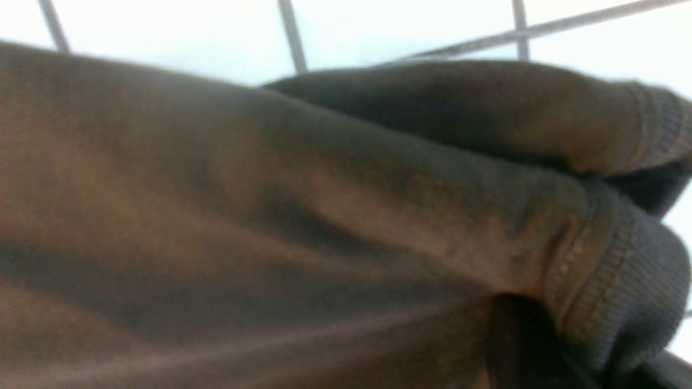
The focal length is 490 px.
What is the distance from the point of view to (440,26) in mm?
108
